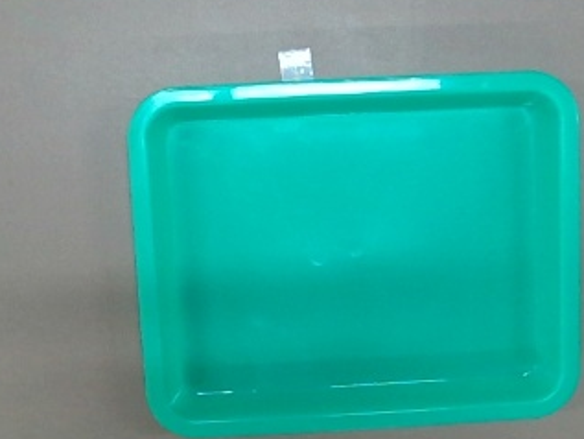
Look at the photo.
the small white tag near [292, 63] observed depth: 21.3 inches
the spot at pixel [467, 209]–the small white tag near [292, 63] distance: 6.9 inches
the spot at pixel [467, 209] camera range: 21.9 inches
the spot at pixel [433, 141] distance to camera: 21.7 inches
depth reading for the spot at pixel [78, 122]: 21.2 inches
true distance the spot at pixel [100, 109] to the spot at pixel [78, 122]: 0.8 inches
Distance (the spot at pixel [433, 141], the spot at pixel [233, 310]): 8.0 inches
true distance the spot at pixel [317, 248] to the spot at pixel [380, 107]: 4.6 inches
